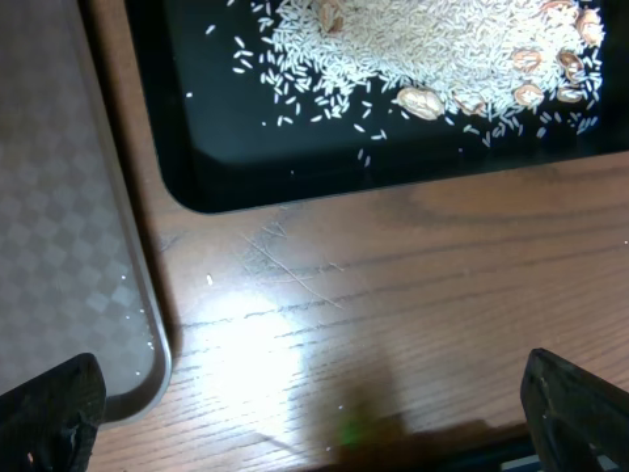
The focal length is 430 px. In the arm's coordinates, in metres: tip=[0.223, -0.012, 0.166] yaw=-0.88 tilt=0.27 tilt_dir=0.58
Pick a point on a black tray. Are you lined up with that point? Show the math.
Black tray: pixel (239, 164)
Where the gripper would land: (296, 242)
Error right in the image ≈ -0.036 m
Error up in the image ≈ 0.049 m
Image right, in the arm's axes = (cos(yaw), sin(yaw)) = (cos(-0.88), sin(-0.88)) = (0.637, -0.771)
Image up, in the arm's axes = (-sin(yaw), cos(yaw)) = (0.771, 0.637)
Move = error right × image right + error up × image up = -0.036 × (0.637, -0.771) + 0.049 × (0.771, 0.637) = (0.015, 0.059) m
New position = tip + move = (0.223, -0.012) + (0.015, 0.059) = (0.238, 0.047) m
Length of the move = √(0.015² + 0.059²) = 0.061 m
Lined up (within 0.02 m)? 0.061 ≥ 0.02, so no
